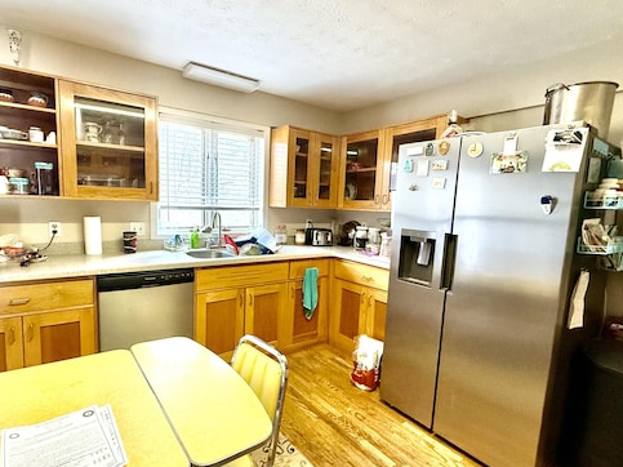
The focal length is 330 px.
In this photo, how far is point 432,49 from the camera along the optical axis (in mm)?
2340

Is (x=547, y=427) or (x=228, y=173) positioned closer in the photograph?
(x=547, y=427)

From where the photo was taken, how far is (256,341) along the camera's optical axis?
4.59 ft

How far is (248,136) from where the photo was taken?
3278 mm

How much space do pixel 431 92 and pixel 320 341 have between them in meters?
2.51

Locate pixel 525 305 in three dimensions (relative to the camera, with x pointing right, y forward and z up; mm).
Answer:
(1025, 1686, -351)

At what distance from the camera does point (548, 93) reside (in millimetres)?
1900

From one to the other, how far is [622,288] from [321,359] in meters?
2.11

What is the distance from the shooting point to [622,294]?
7.12ft

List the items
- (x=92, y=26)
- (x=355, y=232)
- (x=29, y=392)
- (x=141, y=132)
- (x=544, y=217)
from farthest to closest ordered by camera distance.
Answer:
1. (x=355, y=232)
2. (x=141, y=132)
3. (x=92, y=26)
4. (x=544, y=217)
5. (x=29, y=392)

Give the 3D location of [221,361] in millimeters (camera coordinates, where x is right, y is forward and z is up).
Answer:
(-367, 1287, -514)

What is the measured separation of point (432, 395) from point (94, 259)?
2.38m

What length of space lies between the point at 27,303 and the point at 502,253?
258cm

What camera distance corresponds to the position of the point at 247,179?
10.9 feet

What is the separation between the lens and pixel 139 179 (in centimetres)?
242

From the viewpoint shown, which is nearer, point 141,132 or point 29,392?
point 29,392

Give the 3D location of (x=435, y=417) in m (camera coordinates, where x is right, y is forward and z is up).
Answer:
(0.74, 2.04, -1.12)

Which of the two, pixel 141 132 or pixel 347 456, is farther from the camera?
pixel 141 132

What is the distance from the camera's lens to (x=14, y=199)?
2.09 m

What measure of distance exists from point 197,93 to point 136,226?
1268 millimetres

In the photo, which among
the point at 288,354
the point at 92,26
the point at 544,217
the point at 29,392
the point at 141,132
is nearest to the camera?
the point at 29,392

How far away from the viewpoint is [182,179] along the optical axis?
9.55 ft

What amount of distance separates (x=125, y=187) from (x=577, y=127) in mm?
2631
